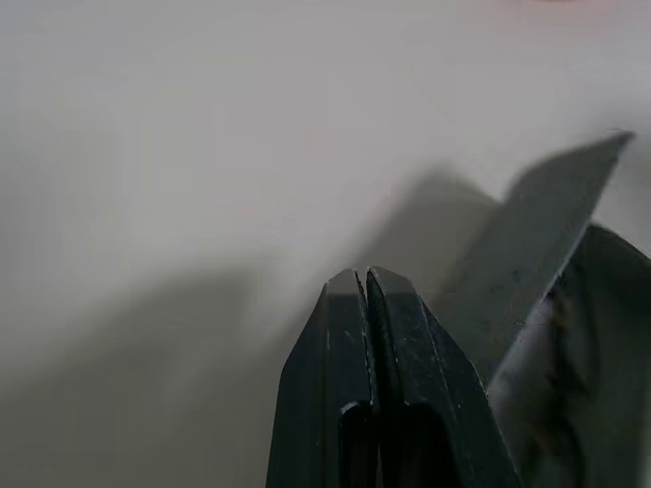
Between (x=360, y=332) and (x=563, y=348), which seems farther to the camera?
(x=563, y=348)

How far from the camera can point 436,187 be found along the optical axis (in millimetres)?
167

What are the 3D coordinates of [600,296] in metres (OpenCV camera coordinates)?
(0.093, 0.017, 0.135)

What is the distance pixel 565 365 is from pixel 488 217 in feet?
0.207

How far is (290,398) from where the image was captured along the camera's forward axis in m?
0.061

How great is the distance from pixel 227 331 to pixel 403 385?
0.072 metres

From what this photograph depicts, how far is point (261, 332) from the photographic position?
12.1 cm

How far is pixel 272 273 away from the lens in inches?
5.09

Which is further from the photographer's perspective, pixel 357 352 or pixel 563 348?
pixel 563 348

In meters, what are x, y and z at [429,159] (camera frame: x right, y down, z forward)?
(0.044, -0.037, 0.172)

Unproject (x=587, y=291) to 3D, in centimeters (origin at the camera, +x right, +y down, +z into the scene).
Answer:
(8.9, 1.6, 13.6)

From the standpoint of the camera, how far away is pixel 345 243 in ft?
0.473

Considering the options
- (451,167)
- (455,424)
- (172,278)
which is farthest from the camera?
(451,167)

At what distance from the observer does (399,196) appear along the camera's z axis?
0.161 m

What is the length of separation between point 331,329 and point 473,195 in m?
0.123

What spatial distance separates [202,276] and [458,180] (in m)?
0.112

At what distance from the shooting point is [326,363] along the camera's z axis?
0.207ft

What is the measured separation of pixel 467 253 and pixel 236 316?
3.56 inches

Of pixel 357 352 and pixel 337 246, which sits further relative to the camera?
pixel 337 246

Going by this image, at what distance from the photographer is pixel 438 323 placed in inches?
2.84

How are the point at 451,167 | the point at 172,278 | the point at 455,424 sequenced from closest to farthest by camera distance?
the point at 455,424, the point at 172,278, the point at 451,167

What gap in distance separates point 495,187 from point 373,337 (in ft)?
0.416

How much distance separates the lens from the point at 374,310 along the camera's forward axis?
0.250ft
